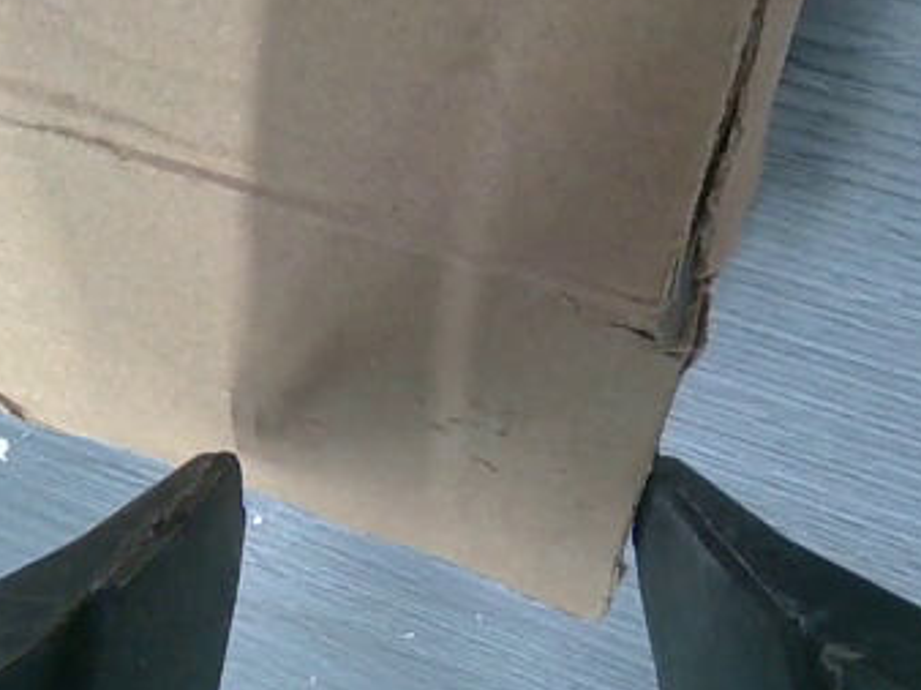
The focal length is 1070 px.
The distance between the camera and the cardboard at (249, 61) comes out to 125 mm.
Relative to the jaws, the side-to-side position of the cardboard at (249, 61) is 21 mm to the left.
